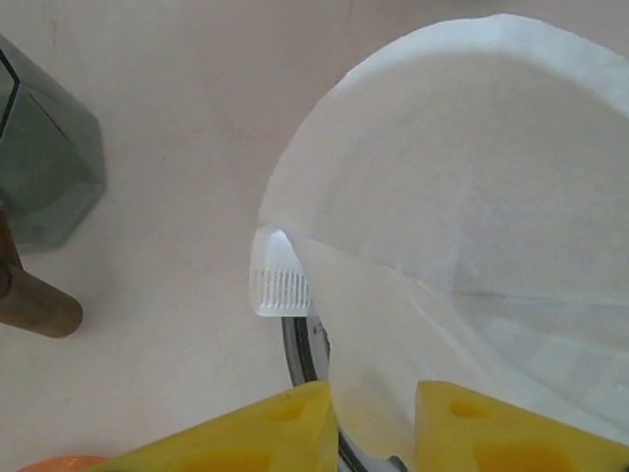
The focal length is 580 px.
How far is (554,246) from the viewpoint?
13.6 cm

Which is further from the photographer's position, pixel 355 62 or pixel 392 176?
pixel 355 62

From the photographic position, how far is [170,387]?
0.952ft

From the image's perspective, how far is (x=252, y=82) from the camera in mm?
315

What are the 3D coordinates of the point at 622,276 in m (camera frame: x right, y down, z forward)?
(0.072, 0.010, 0.129)

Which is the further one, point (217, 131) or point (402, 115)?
point (217, 131)

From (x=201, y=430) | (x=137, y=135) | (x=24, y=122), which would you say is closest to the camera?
(x=201, y=430)

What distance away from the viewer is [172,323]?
295 millimetres

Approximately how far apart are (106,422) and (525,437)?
0.842 feet

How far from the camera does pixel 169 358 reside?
292 millimetres

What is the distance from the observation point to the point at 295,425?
77 millimetres

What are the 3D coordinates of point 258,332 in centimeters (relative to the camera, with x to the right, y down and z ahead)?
(-2.7, 4.7, 29.5)

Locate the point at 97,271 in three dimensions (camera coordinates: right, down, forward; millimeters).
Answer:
(-107, 17, 297)

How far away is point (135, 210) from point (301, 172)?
0.211 metres

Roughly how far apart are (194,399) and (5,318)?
0.101 m

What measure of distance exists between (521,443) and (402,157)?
66 mm

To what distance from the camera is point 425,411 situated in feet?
0.265

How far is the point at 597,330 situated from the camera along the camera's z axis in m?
0.135

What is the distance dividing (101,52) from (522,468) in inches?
12.17

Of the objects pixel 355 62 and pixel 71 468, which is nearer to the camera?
pixel 71 468

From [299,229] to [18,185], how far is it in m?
0.165

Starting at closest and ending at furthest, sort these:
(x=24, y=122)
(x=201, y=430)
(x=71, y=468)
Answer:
(x=201, y=430), (x=24, y=122), (x=71, y=468)

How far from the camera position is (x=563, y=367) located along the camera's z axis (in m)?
0.138
